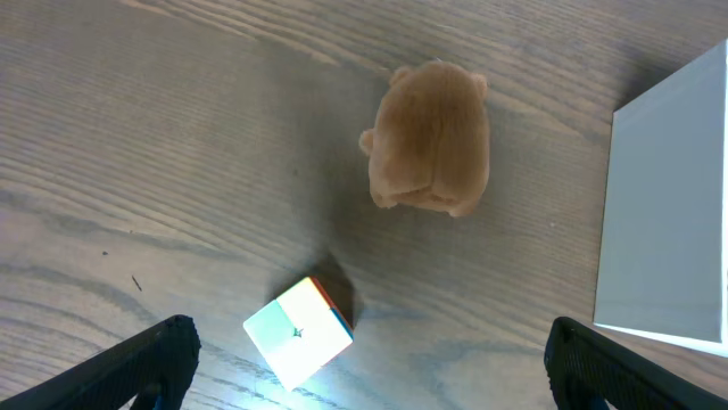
Looking at the image, does the plush sit to the right of the end effector? Answer yes or no.
yes

how far is the small multicoloured cube off the gripper centerline, left or right?
Around 1.6 in to the left.

Forward distance along the tool axis, fingertips to the plush?
6.0 in in the pointing direction.

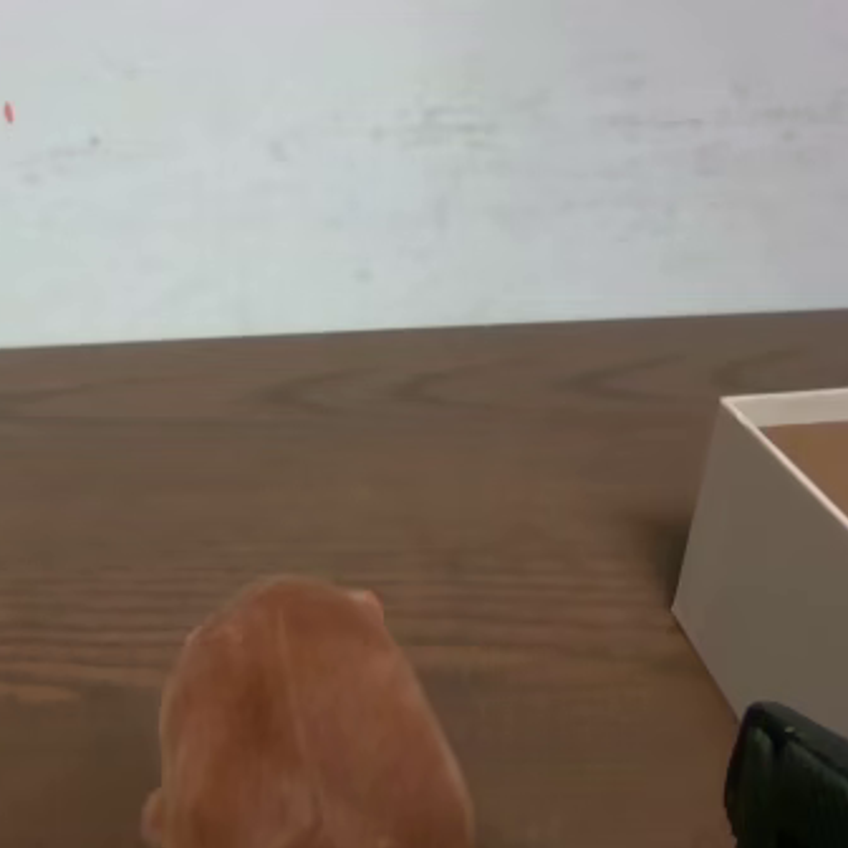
how far is the plush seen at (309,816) off the gripper centerline, left or right?
Around 0.2 in to the left.

Forward distance along the tool axis, fingertips to the plush?
2.8 in in the pointing direction.

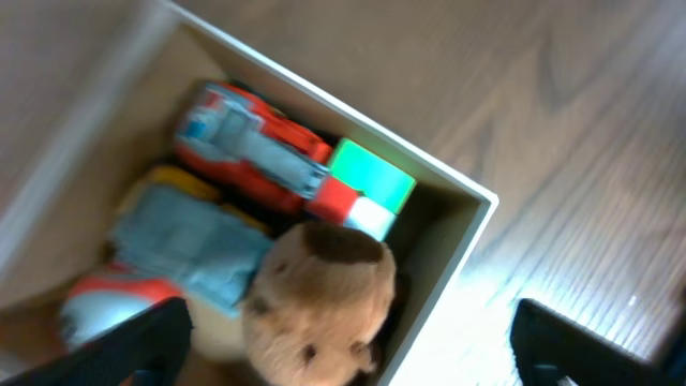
how far is the brown plush off the gripper centerline, left or right?
Around 0.4 in to the left.

Forward distance along the tool axis, fingertips to the green block?
4.5 in in the pointing direction.

